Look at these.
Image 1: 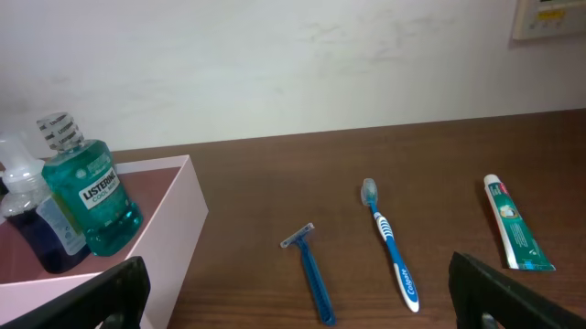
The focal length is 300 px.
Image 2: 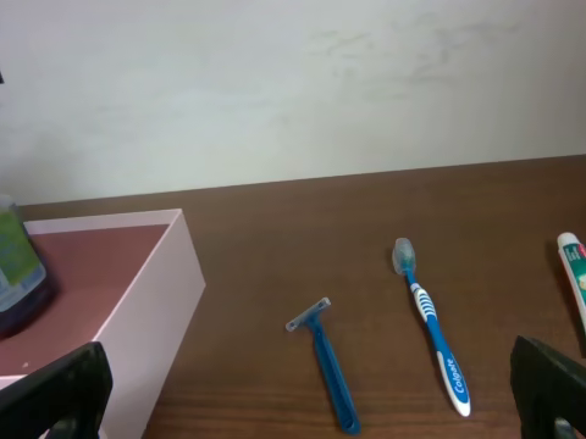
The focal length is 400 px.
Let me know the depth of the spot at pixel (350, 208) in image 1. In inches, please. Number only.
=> 15.5
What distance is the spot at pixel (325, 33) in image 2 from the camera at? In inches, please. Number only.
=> 21.0
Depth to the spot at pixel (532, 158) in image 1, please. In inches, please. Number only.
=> 17.2
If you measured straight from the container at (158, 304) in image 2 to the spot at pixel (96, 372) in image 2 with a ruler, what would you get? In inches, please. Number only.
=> 9.3
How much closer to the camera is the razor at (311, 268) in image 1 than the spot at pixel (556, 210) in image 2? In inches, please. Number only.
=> 5.9
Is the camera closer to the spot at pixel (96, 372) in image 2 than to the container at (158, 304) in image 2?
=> yes
